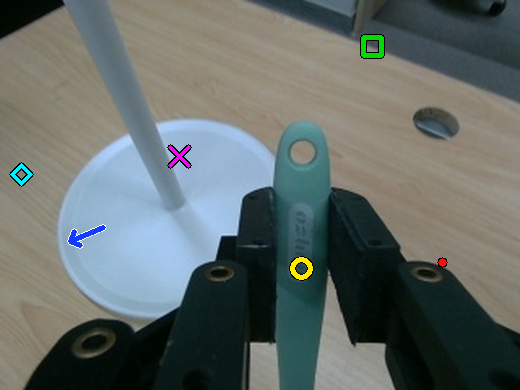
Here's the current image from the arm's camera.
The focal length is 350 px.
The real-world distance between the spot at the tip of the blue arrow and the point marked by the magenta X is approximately 12 cm.
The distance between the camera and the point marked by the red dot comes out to 29 cm.
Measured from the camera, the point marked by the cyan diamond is 36 cm away.
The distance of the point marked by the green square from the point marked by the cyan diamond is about 143 cm.
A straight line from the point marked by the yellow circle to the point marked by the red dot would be 23 cm long.
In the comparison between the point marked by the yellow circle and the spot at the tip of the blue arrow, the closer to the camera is the point marked by the yellow circle.
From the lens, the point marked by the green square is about 145 cm away.
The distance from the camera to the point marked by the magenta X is 35 cm.
